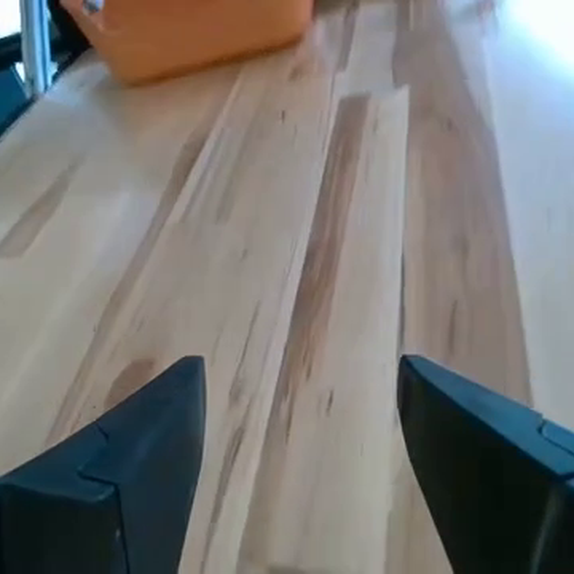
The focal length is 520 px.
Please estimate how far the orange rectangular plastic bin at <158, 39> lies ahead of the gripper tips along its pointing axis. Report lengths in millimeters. ~361 mm
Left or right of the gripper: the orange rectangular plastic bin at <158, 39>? left
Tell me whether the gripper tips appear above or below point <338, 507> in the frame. above
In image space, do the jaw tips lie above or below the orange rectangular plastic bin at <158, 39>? below
